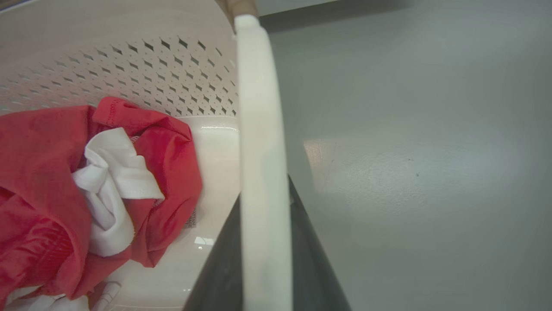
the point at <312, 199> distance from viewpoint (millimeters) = 206
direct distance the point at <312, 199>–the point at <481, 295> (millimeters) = 161
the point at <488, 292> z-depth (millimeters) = 166
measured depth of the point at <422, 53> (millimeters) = 181
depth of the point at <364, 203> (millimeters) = 195
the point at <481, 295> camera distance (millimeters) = 168
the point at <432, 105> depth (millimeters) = 179
